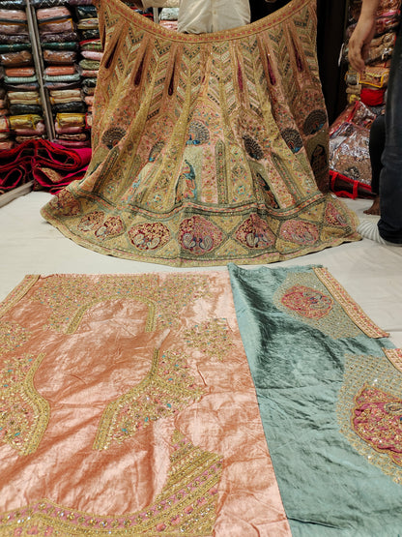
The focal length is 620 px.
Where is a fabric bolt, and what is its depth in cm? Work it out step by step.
Location: (58, 37)
Edges: (41, 38), (77, 36)
Apparent span = sqrt((77 - 41)^2 + (38 - 36)^2) = 36 px
True span ≈ 28.0 cm
Depth = focal length * true span / apparent span = 620 * 28.0 / 36 = 482.2 cm
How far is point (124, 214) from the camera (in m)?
2.713
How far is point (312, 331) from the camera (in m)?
1.909
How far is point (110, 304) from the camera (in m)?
2.098
